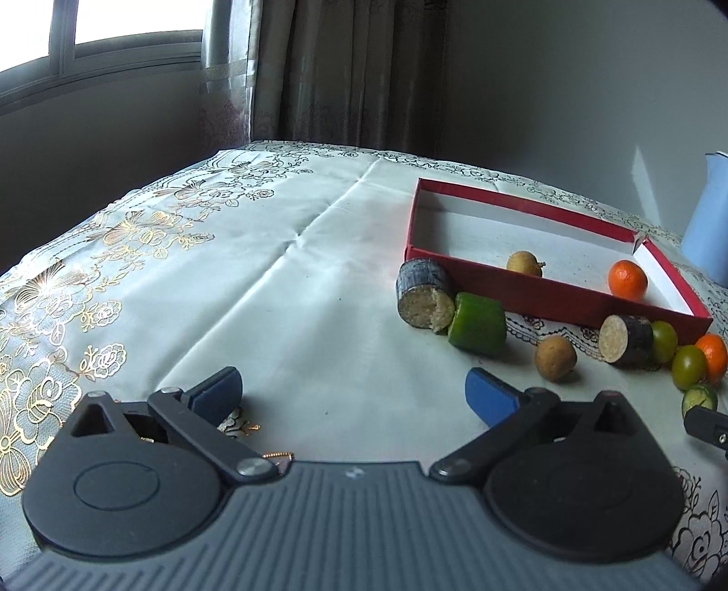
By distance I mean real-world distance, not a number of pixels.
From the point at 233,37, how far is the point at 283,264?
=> 66.8 cm.
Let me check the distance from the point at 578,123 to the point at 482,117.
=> 37.6 cm.
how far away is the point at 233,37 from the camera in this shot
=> 57.5 cm.
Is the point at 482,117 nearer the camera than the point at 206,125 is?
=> No.
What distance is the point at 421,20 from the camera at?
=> 92.3 cm.
